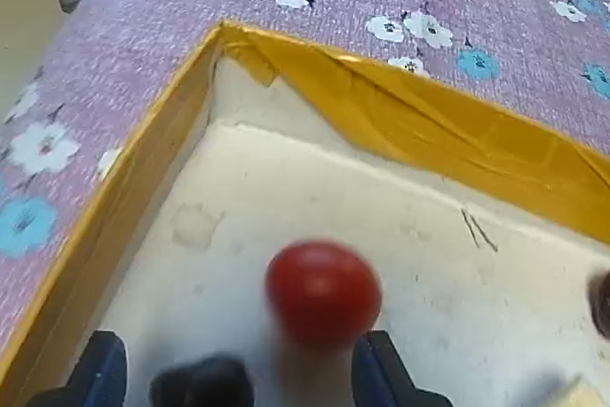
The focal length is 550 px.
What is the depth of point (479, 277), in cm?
17.1
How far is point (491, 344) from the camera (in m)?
0.158
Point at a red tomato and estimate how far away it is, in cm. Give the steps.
Pixel: (326, 297)
Opposite edges: (277, 315), (371, 270)
Size in pixels = √((371 - 277)² + (315 - 270)²) = 104 px
True size ≈ 2.8 cm
Distance from the camera = focal length · true size / size in pixels = 550 · 2.8 / 104 = 14.8 cm
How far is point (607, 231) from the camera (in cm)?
17.2
